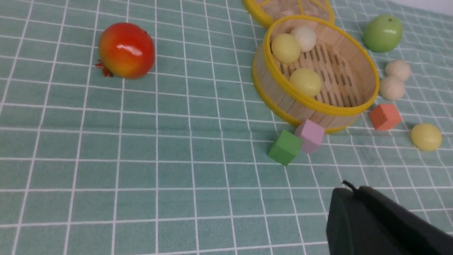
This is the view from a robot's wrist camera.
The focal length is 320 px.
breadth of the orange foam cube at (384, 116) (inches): 2.0
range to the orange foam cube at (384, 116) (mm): 568
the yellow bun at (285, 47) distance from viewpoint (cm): 54.8
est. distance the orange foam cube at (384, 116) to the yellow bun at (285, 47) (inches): 8.4
